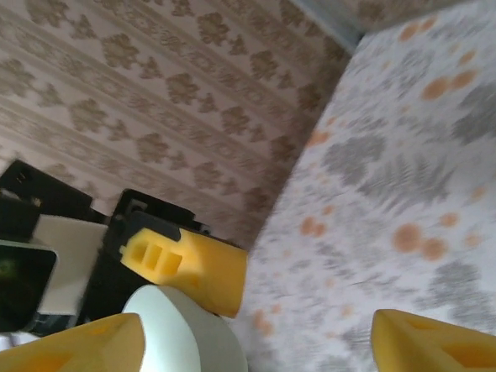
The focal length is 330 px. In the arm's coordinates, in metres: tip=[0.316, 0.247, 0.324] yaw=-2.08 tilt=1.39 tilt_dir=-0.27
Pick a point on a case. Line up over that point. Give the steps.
Case: pixel (185, 353)
Going straight down, the gripper lands: right of the image
Gap right in the image ≈ -0.023 m
Gap up in the image ≈ -0.002 m
Image right, in the arm's axes = (cos(yaw), sin(yaw)) = (cos(-2.08), sin(-2.08)) = (-0.487, -0.873)
Image up, in the arm's axes = (-sin(yaw), cos(yaw)) = (0.873, -0.487)
Move = gap right · image right + gap up · image up = -0.023 · (-0.487, -0.873) + (-0.002) · (0.873, -0.487) = (0.009, 0.021) m
Goal = tip + move = (0.316, 0.247) + (0.009, 0.021) = (0.325, 0.268) m
Length of the move = √(0.009² + 0.021²) = 0.023 m
Lined up to begin with (within 0.02 m)? 0.023 ≥ 0.02, so no
